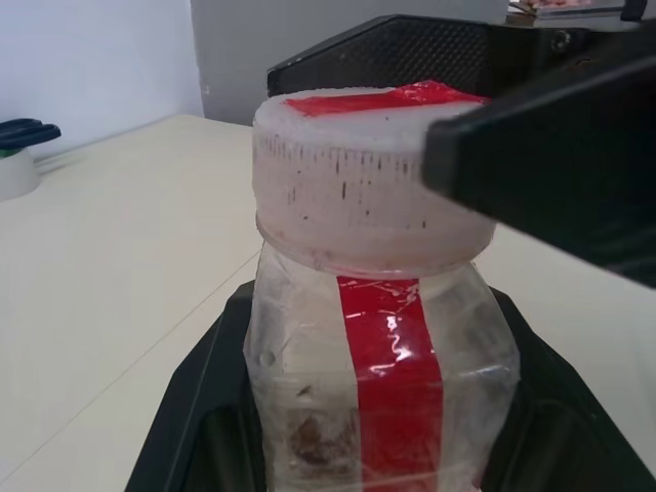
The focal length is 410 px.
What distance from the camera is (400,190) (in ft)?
0.193

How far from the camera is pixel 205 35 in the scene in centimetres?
74.5

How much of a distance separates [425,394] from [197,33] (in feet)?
2.805

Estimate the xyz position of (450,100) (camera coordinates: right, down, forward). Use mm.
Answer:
(20, -24, 67)

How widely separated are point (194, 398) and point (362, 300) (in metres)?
0.029

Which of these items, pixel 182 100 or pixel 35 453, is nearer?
pixel 35 453

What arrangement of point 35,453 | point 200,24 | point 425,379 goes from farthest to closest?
point 200,24 → point 35,453 → point 425,379

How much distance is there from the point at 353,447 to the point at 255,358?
20 mm

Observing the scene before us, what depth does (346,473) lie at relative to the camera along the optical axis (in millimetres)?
62

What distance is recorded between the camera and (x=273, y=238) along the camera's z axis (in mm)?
63

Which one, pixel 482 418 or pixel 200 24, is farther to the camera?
pixel 200 24

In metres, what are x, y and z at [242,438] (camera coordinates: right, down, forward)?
(-0.013, 0.029, 0.060)

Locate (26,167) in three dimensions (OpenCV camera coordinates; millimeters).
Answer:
(-360, -94, 474)

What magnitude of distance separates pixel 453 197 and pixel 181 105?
82.7 centimetres

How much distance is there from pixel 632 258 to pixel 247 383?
5.9 centimetres

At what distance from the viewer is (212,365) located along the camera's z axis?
0.208 feet

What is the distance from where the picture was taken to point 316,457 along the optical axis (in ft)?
0.202

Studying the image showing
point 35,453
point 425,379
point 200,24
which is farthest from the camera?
point 200,24

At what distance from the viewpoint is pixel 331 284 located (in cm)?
6.2

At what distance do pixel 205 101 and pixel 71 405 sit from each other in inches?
27.48

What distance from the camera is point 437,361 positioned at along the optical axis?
0.058 meters

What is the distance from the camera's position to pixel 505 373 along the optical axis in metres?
0.059
